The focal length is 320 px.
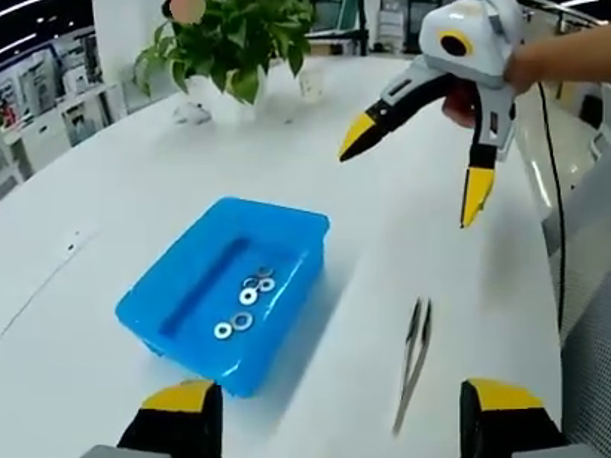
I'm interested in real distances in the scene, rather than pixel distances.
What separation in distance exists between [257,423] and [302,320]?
96mm

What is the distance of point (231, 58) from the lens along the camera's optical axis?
545mm

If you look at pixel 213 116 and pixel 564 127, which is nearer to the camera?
pixel 213 116

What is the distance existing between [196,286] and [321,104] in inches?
23.69

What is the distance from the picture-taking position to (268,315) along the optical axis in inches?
8.12

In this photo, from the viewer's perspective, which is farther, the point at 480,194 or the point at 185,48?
the point at 185,48

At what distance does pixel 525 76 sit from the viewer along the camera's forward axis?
22.1cm

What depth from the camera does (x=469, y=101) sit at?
0.837ft

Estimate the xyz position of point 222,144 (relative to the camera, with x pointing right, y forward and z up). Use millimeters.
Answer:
(-163, 582, 163)

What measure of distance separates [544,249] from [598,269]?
2.99 inches

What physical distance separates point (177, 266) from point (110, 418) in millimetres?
150

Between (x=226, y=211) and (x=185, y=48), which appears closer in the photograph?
(x=226, y=211)

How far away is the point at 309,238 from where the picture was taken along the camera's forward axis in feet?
0.958

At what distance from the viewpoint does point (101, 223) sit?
1.339 feet

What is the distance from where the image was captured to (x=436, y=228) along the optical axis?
339 millimetres

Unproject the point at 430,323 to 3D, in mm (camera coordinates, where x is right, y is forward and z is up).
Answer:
(104, 241, -79)

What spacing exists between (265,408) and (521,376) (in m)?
0.200

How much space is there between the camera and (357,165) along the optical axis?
0.468 metres

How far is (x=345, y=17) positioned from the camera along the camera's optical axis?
1.442 m

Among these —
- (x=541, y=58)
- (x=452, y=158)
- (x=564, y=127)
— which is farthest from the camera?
(x=564, y=127)

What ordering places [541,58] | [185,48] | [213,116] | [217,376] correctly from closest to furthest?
[217,376], [541,58], [185,48], [213,116]

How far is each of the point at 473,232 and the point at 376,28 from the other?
20.455 ft

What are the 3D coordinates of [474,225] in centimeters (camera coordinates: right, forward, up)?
(20.2, 33.8, 0.6)
